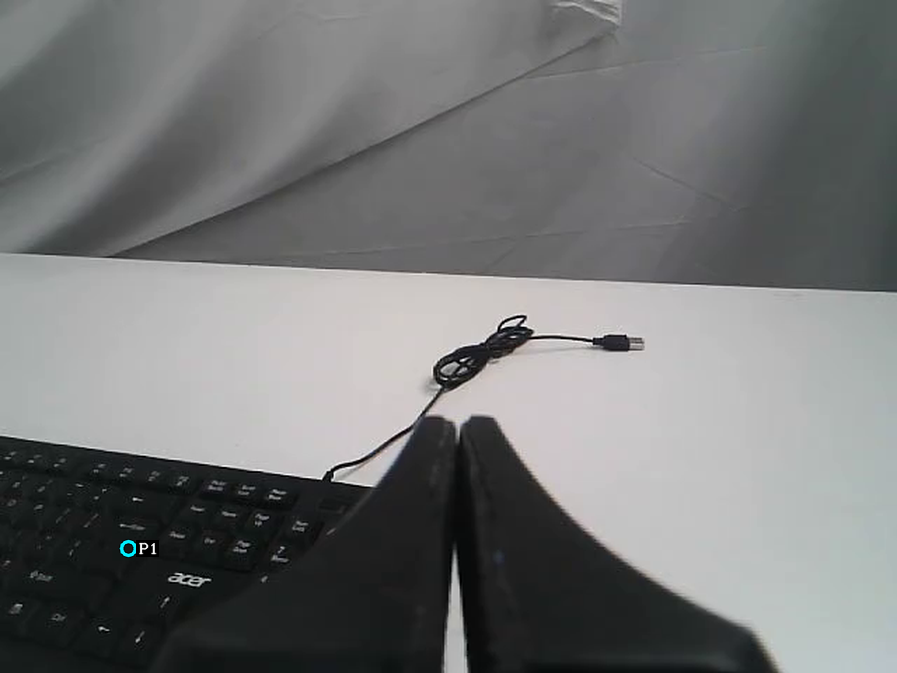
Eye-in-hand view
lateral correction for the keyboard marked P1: 6.2 in left
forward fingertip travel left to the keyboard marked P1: 7.1 in
